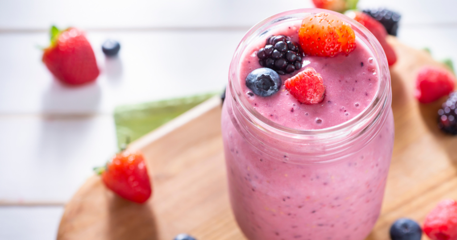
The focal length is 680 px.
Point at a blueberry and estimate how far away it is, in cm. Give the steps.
Position in the image: (263, 81)
Edges: (246, 80), (281, 83)
Apparent size = sqrt((281 - 246)^2 + (83 - 80)^2) = 35 px
Physical size ≈ 1.6 cm
Depth = focal length * physical size / apparent size = 680 * 1.6 / 35 = 31.1 cm
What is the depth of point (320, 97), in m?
0.299
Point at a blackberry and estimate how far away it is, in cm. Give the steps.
Position in the image: (280, 55)
Edges: (259, 49), (301, 60)
Apparent size = sqrt((301 - 259)^2 + (60 - 49)^2) = 43 px
Physical size ≈ 2.0 cm
Depth = focal length * physical size / apparent size = 680 * 2.0 / 43 = 31.6 cm
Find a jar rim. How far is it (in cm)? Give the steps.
Position in the image: (328, 130)
Edges: (230, 80), (388, 72)
Apparent size = sqrt((388 - 230)^2 + (80 - 72)^2) = 158 px
Physical size ≈ 7.1 cm
Depth = focal length * physical size / apparent size = 680 * 7.1 / 158 = 30.6 cm
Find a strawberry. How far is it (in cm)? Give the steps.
Position in the image: (326, 35)
Edges: (298, 31), (355, 40)
Apparent size = sqrt((355 - 298)^2 + (40 - 31)^2) = 58 px
Physical size ≈ 2.6 cm
Depth = focal length * physical size / apparent size = 680 * 2.6 / 58 = 30.5 cm
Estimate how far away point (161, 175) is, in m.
0.427
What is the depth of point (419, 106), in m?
0.438
